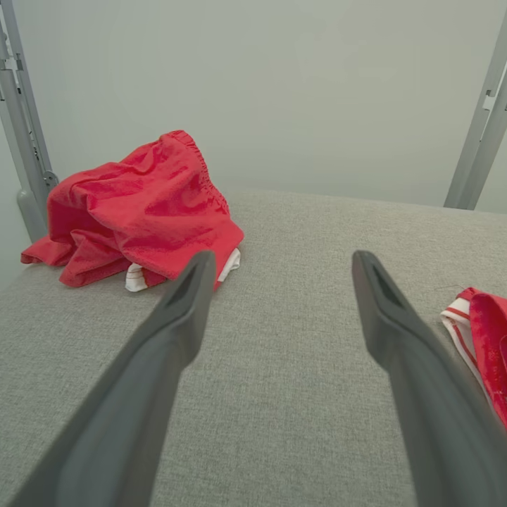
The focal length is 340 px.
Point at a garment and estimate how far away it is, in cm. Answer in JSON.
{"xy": [138, 210], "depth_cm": 26.9}
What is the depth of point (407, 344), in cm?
7.4
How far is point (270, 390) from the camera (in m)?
0.223
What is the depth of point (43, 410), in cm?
20.7
